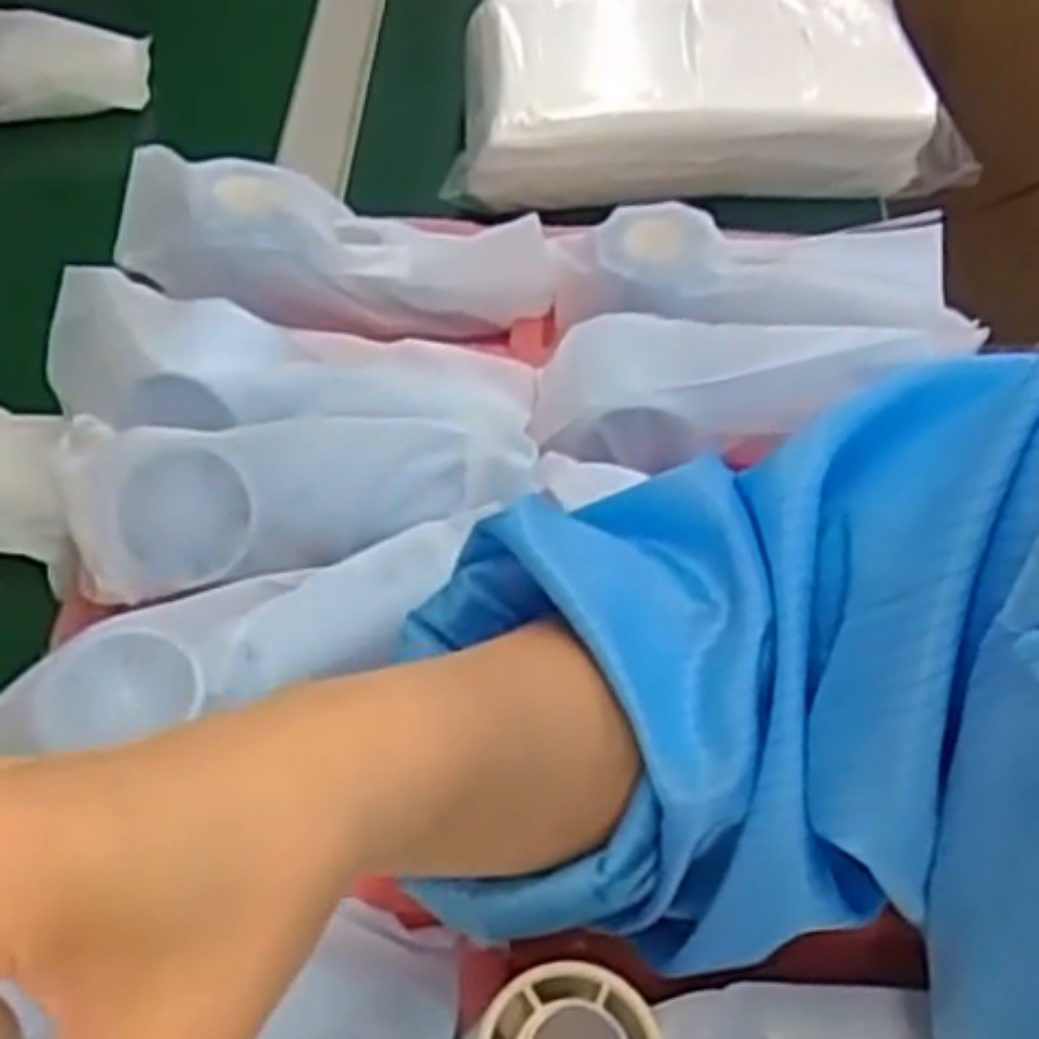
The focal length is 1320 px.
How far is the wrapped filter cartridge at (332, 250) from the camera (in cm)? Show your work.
Edge pixels: (121, 211), (554, 297)
True size ≈ 20.0 cm
Size in the image = sqrt((554 - 121)^2 + (297 - 211)^2) = 441 px
Depth = focal length * true size / size in the image = 1320 * 20.0 / 441 = 59.9 cm
